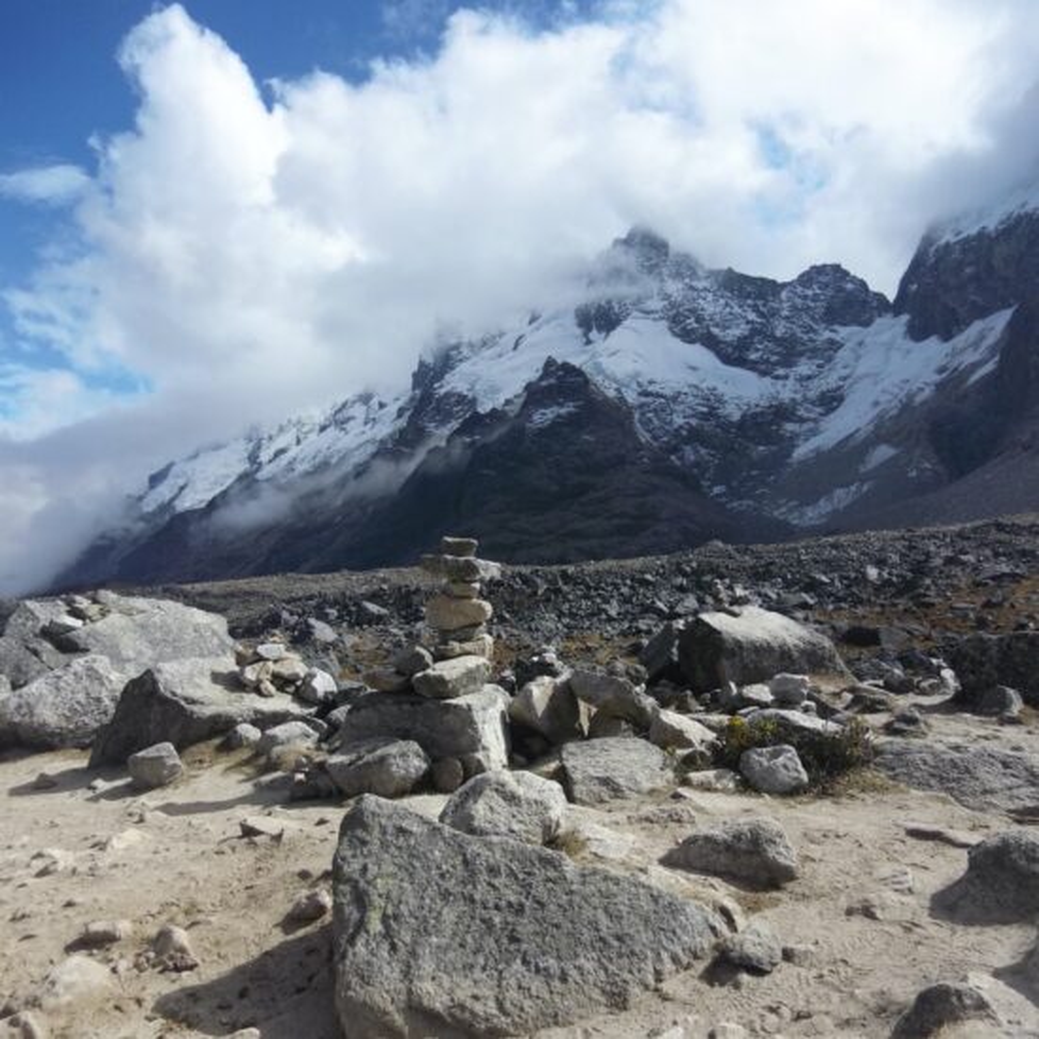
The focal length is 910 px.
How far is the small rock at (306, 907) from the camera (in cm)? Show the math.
Edges: (287, 916), (331, 898)
Physical span: about 41.6 cm
Span in pixels = sqrt((331 - 287)^2 + (916 - 898)^2) = 48 px
Depth = focal length * physical span / span in pixels = 910 * 41.6 / 48 = 788.7 cm
